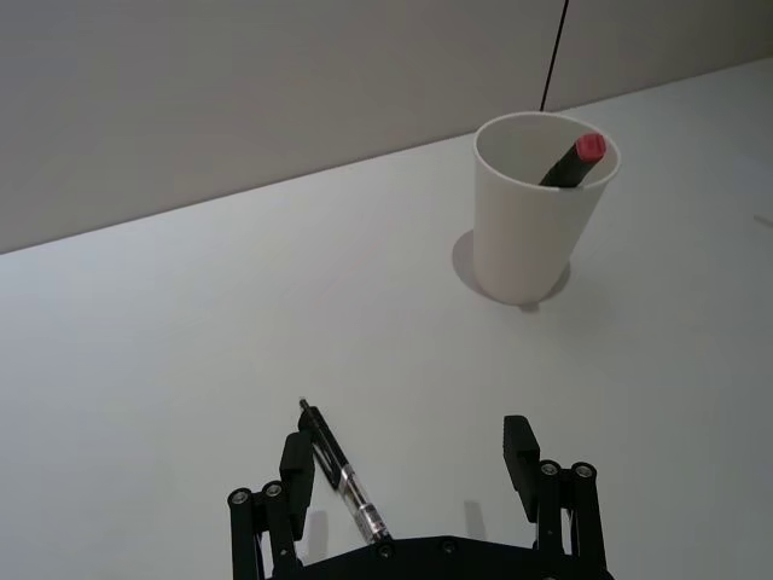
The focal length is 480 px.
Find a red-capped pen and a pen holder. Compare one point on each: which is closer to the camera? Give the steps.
Red-capped pen: at (576, 160), depth: about 23.5 cm
Pen holder: at (538, 206), depth: about 26.6 cm
Comparison: 23.5 < 26.6
Closer: red-capped pen
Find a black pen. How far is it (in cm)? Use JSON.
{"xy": [344, 491], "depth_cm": 25.5}
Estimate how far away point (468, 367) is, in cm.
31.3
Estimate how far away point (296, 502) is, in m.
0.155
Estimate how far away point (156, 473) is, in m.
0.261
